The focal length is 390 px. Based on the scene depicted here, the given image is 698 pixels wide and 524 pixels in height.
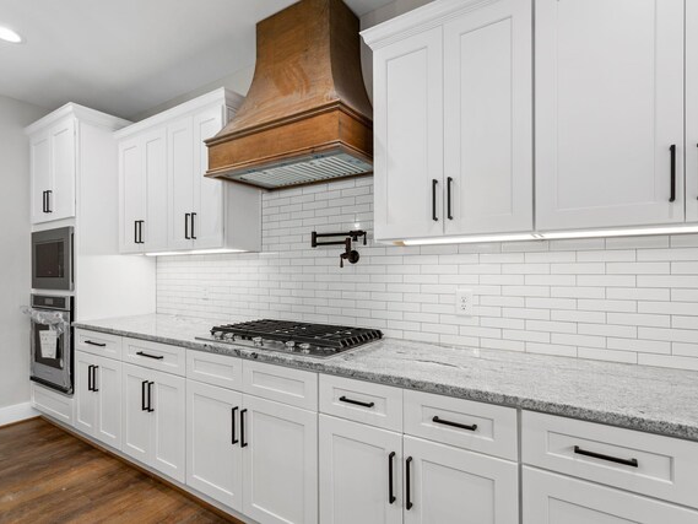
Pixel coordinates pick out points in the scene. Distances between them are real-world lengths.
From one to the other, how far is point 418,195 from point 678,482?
4.25 feet

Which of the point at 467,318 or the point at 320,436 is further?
the point at 467,318

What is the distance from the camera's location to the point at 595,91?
55.7 inches

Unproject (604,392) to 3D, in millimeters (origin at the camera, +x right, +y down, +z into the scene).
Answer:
(830, 423, 1274)

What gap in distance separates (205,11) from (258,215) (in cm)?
125

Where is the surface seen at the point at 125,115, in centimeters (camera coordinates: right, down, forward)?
(-219, -143, 390)

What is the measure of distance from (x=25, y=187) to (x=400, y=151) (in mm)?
3579

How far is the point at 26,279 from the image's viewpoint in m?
3.56

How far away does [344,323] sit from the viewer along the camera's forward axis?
7.95ft

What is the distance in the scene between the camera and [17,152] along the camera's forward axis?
139 inches

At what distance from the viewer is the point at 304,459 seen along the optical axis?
1749 mm

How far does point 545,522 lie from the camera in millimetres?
1209

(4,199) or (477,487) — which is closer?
(477,487)

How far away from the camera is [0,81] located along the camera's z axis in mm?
3209

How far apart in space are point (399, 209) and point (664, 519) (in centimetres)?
138

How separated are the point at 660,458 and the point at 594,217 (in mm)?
777

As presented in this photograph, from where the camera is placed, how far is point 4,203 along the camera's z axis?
3.43 meters

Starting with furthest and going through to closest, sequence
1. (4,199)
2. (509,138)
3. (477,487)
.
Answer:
(4,199) > (509,138) > (477,487)

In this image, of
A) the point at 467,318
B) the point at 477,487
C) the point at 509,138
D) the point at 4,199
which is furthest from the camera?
the point at 4,199

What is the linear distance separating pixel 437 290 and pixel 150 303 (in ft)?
8.79

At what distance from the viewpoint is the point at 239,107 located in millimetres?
2533

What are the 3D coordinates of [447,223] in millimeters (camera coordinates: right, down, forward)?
(430, -167, 1723)

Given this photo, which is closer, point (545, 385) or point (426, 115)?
point (545, 385)
